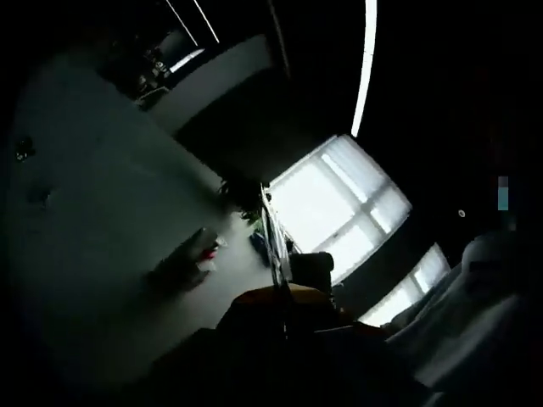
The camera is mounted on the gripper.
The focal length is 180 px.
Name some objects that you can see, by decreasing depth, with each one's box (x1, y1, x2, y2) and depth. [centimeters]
window: [271, 137, 410, 283], 260.4 cm
green potted plant: [219, 176, 269, 225], 109.3 cm
red object: [199, 248, 216, 261], 33.9 cm

